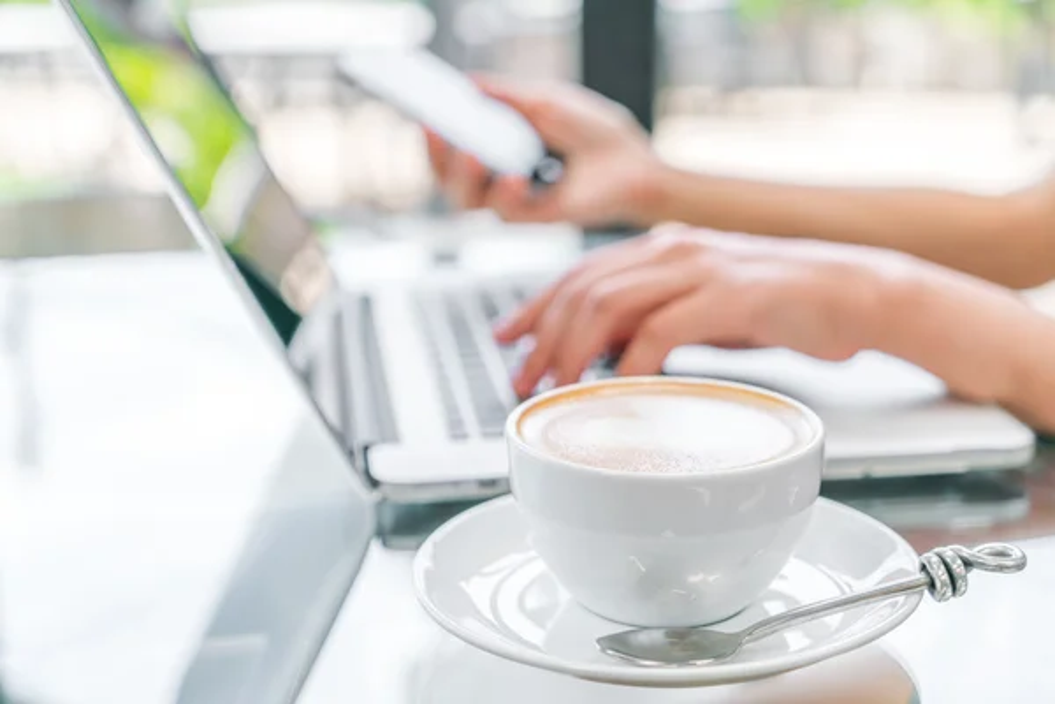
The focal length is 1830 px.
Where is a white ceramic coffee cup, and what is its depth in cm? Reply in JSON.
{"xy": [665, 521], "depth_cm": 51.0}
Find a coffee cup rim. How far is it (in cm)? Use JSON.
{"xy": [663, 477], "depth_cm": 50.6}
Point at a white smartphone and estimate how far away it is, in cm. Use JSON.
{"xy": [454, 110], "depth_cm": 92.8}
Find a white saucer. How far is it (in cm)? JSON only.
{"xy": [565, 634], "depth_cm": 53.0}
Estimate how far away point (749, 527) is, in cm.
51.5
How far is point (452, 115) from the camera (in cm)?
92.9
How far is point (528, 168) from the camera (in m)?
1.015
